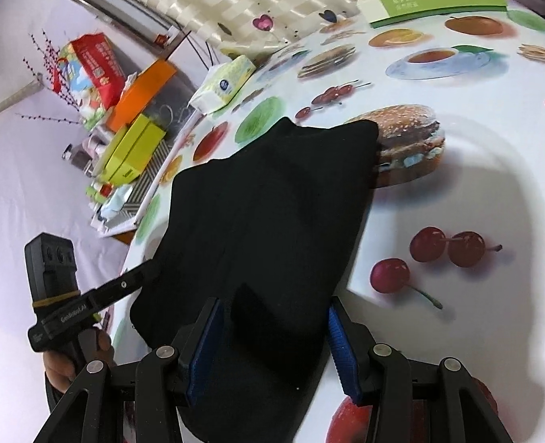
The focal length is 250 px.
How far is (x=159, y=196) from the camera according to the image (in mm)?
423

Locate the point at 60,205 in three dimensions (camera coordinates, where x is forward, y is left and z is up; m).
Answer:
(0.857, 1.008, 0.101)

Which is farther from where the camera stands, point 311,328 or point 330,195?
point 330,195

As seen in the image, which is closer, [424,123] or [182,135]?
[424,123]

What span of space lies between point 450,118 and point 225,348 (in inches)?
8.22

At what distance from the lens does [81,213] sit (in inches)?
36.89

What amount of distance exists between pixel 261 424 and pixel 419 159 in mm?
176

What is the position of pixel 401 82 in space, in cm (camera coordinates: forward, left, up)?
(17.1, -11.2, 12.5)

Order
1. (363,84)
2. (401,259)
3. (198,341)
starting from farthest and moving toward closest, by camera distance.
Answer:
(363,84)
(401,259)
(198,341)

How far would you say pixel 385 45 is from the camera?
0.720ft

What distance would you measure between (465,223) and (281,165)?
0.126 m

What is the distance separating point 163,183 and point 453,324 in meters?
0.484

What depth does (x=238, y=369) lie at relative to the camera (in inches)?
4.74

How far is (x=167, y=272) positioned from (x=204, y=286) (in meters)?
0.061

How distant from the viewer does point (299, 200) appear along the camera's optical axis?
0.152m

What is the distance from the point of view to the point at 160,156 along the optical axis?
0.590 m

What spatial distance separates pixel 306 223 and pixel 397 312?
0.070m

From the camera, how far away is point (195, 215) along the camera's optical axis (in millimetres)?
222

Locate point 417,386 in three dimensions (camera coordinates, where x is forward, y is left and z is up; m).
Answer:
(0.057, -0.048, -0.053)

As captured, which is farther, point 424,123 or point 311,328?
point 424,123

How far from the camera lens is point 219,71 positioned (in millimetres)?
448

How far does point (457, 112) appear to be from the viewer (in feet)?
0.401

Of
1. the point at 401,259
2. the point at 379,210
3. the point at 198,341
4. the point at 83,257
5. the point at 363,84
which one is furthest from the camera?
the point at 83,257
